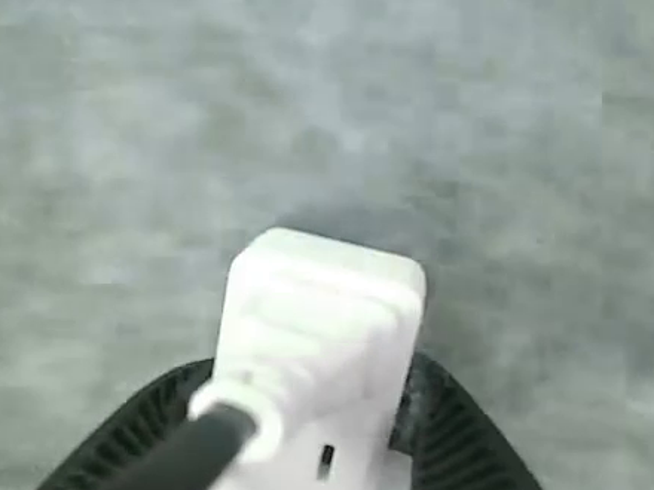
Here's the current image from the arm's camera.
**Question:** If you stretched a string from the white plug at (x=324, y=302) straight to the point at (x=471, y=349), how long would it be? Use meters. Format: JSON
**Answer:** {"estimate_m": 0.04}

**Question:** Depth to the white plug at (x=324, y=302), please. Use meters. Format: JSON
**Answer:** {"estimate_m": 0.10}

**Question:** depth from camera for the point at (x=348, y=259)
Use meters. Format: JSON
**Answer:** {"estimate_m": 0.10}

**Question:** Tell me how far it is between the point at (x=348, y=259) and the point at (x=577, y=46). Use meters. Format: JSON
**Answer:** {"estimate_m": 0.05}

